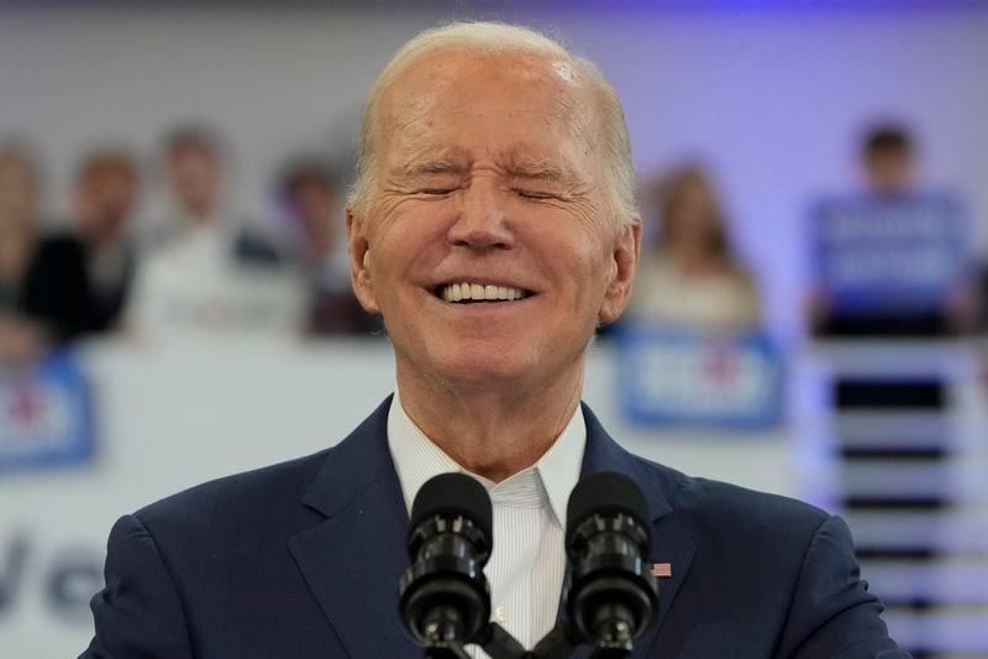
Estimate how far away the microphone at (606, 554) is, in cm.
295.3
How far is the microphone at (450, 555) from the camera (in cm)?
292.8
